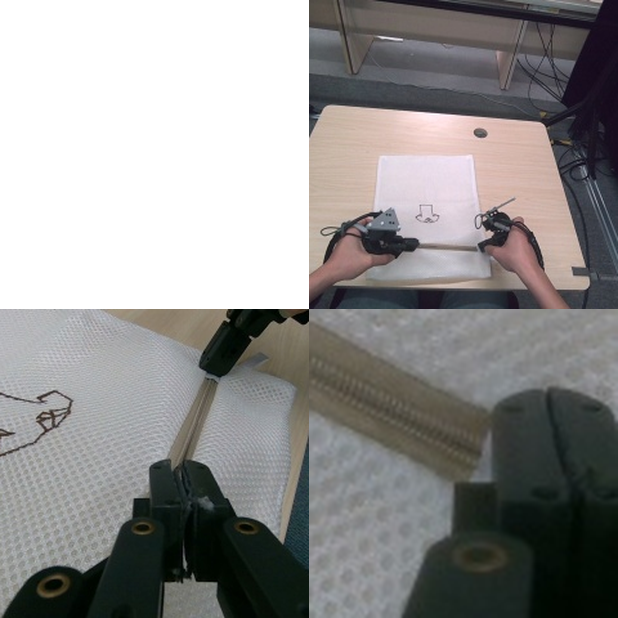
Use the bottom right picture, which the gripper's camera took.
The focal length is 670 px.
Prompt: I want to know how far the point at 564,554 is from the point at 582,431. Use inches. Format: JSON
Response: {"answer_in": 0.7}

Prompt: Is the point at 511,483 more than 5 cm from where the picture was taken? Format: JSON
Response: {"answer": true}

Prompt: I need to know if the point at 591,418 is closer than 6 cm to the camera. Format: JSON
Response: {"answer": false}

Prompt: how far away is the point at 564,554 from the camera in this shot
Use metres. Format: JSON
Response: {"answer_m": 0.071}

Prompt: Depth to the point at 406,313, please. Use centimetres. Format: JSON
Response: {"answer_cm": 10.9}

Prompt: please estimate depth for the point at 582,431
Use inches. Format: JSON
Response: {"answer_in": 3.2}

